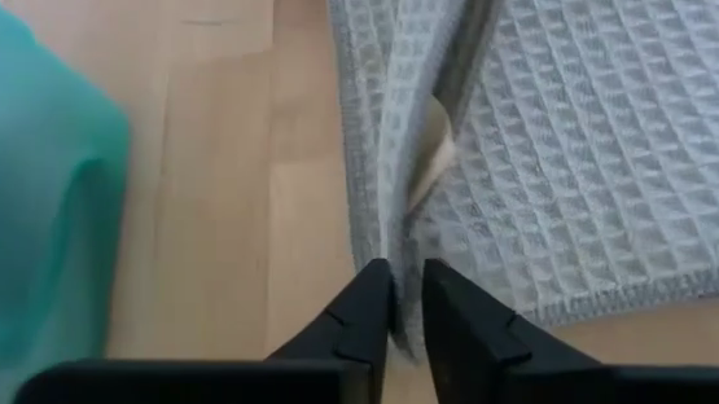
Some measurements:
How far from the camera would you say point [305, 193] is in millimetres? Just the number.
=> 151
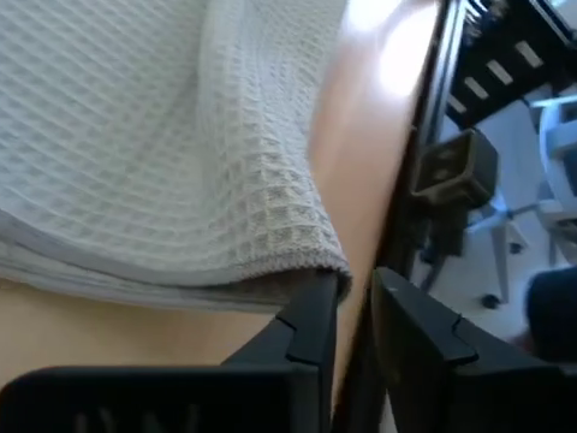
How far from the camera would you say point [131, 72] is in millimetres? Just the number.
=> 188
